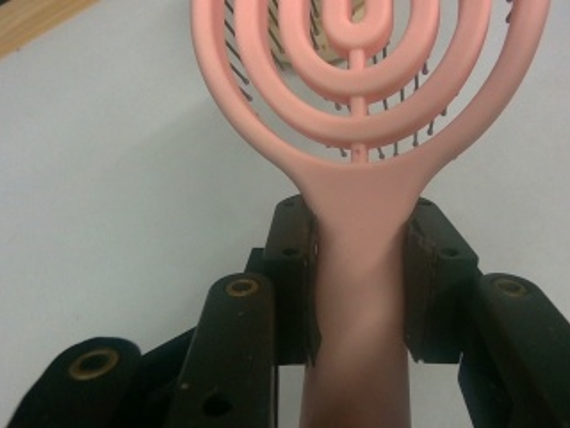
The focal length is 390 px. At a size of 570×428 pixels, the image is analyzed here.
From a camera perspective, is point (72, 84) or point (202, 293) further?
point (72, 84)

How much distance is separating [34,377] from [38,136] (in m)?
0.155

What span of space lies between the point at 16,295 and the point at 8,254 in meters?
0.028

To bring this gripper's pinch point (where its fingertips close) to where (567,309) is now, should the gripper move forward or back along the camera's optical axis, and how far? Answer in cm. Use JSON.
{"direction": "forward", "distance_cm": 5.7}

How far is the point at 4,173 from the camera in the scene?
26.5 centimetres

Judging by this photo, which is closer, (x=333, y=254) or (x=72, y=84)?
(x=333, y=254)

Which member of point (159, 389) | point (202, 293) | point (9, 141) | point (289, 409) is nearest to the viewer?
point (159, 389)

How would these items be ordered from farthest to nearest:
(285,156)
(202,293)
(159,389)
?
1. (202,293)
2. (285,156)
3. (159,389)

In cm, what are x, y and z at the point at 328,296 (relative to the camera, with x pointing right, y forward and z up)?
(1.0, 8.3, -1.8)

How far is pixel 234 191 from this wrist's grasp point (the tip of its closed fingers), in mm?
126

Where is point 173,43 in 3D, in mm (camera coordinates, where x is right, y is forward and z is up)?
(-79, 283, 122)

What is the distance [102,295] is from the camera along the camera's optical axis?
0.218 m

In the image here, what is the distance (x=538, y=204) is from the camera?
190 mm

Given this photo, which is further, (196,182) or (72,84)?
(72,84)

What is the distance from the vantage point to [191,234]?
0.222 meters

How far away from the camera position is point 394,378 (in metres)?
0.078

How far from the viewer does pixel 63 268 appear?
229 mm

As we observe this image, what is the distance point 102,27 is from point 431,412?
33.6 centimetres

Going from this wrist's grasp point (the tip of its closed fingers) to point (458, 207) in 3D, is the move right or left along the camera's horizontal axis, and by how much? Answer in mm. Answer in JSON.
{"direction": "right", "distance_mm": 73}

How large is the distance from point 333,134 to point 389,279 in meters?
0.034

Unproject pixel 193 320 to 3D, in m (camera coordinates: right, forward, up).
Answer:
(-0.046, 0.203, -0.054)

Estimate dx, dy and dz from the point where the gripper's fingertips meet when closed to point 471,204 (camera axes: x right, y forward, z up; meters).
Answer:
(0.079, 0.085, 0.013)

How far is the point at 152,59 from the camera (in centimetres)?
28.1

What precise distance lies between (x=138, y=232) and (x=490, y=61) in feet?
0.773

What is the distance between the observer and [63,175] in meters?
0.255

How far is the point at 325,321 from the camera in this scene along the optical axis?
82 mm
